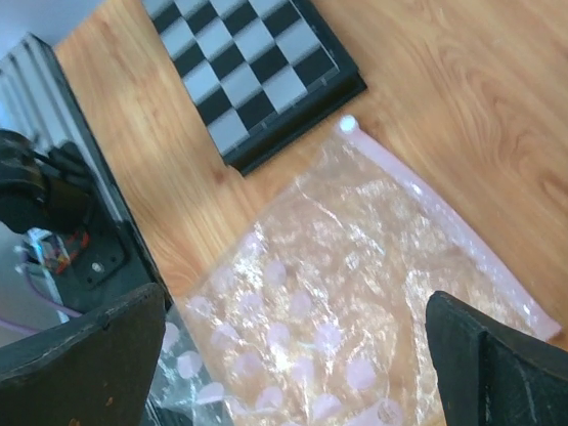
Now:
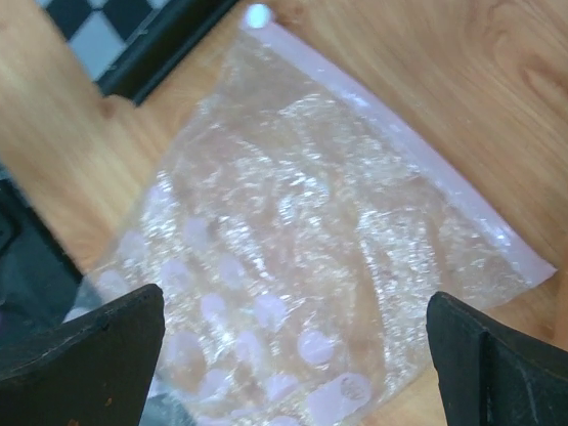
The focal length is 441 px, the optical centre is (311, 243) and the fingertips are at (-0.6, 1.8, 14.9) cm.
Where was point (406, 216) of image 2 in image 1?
[444, 277]
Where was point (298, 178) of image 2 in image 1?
[361, 241]
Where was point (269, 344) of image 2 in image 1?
[321, 370]
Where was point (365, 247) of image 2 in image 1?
[409, 299]
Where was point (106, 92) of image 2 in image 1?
[227, 164]
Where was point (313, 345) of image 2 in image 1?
[358, 374]
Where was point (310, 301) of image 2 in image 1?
[359, 338]
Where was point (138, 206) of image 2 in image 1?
[230, 250]
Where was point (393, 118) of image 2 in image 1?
[441, 202]
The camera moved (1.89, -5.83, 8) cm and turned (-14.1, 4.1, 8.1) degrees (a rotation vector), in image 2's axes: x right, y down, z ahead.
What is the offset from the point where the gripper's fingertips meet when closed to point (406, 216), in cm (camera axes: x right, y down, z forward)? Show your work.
Same point in image 1: (444, 277)
Lens distortion: small
With the camera's turn undone = (444, 277) rotated by (14.1, -4.1, -8.1) degrees = (408, 151)
Parallax in y = 151 - 216 = -65 px
Pixels from centre = 151 - 243 = -92 px
Depth = (focal length * move down - pixels from centre * move ahead) / parallax = (441 * (-5.83) - (-92) * 8) / (-65) = (-2571.03 - (-736)) / (-65) = -1835.03 / (-65) = 28.2 cm
Right of the camera = (x - centre x) * depth / focal length = (406 - 311) * 28.2 / 441 = 6.1 cm
Down from the camera = (y - centre y) * depth / focal length = (216 - 243) * 28.2 / 441 = -1.7 cm
From the fingertips = (right, down, depth) - fingertips = (6.1, -1.7, 28.2) - (-0.6, 1.8, 14.9) = (6.7, -3.5, 13.3) cm
If I closed now, would that point be between the fingertips? no
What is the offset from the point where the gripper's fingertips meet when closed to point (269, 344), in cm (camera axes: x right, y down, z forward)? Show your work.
Same point in image 1: (321, 370)
Lens distortion: small
With the camera's turn undone = (321, 370) rotated by (14.1, -4.1, -8.1) degrees = (299, 258)
Parallax in y = 258 - 344 = -86 px
Pixels from centre = 258 - 243 = 15 px
Depth = (focal length * move down - pixels from centre * move ahead) / parallax = (441 * (-5.83) - 15 * 8) / (-86) = (-2571.03 - 120) / (-86) = -2691.03 / (-86) = 31.3 cm
Right of the camera = (x - centre x) * depth / focal length = (269 - 311) * 31.3 / 441 = -3.0 cm
Down from the camera = (y - centre y) * depth / focal length = (344 - 243) * 31.3 / 441 = 7.2 cm
From the fingertips = (right, down, depth) - fingertips = (-3.0, 7.2, 31.3) - (-0.6, 1.8, 14.9) = (-2.4, 5.4, 16.4) cm
If I closed now, would that point be between the fingertips? no
